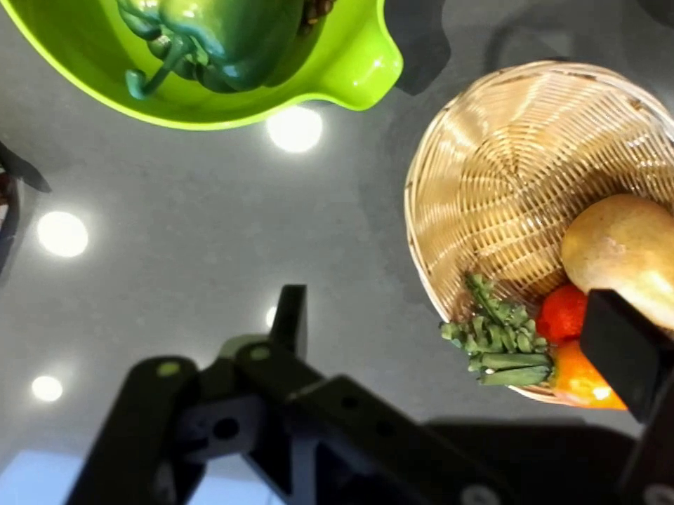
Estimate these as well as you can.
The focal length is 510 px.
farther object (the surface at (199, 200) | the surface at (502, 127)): The surface at (199, 200).
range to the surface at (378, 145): 33.7 cm.
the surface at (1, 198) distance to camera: 34.1 cm.
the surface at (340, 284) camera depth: 38.2 cm.
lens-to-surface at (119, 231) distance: 38.3 cm.
